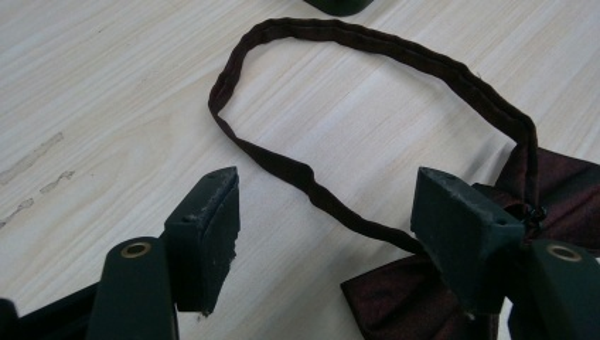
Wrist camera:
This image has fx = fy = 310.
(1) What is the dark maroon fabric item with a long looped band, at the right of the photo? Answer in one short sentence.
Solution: It looks like a bow tie with a neck strap.
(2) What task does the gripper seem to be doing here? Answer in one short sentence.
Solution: It seems to be reaching for a dark red bow tie on a table, perhaps to pick it up.
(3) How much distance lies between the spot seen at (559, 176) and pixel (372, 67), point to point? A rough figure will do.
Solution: 10 cm
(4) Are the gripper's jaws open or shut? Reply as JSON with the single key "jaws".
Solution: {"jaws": "open"}
